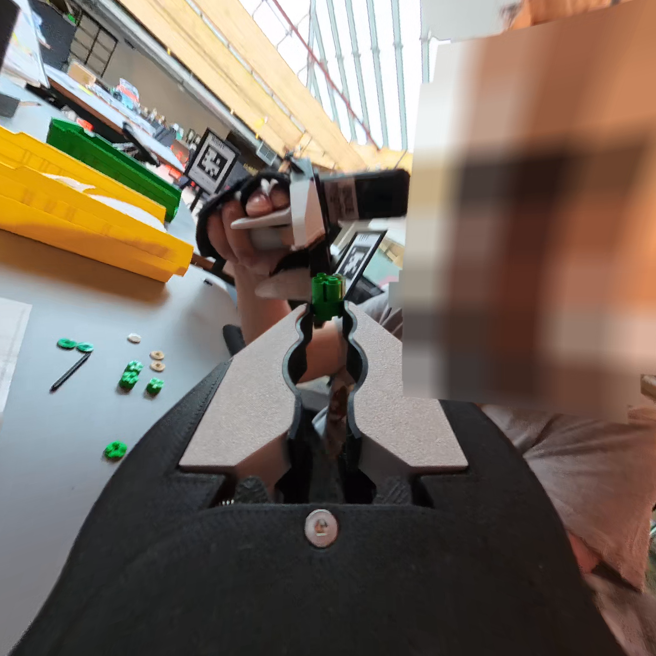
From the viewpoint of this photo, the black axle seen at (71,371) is 28.8 cm away.
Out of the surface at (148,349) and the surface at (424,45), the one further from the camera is the surface at (424,45).
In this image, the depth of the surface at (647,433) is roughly 28.2 cm.
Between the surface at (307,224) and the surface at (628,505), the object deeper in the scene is the surface at (628,505).
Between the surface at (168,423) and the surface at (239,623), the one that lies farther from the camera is the surface at (168,423).
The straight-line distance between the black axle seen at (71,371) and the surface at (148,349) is 10.7 cm.
